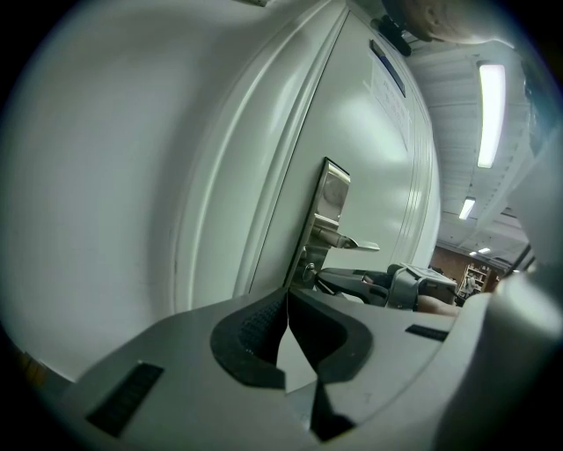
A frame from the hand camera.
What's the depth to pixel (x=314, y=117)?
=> About 18.7 centimetres from the camera.
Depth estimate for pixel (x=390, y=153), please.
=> It's about 31.2 centimetres away.
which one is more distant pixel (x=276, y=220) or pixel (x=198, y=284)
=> Pixel (x=276, y=220) is further.
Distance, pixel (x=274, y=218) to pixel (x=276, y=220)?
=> Best guess: 0.5 centimetres.
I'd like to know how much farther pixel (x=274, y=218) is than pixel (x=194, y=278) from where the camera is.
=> It's 5.5 centimetres deeper.
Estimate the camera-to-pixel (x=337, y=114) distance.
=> Maybe 20.5 centimetres.
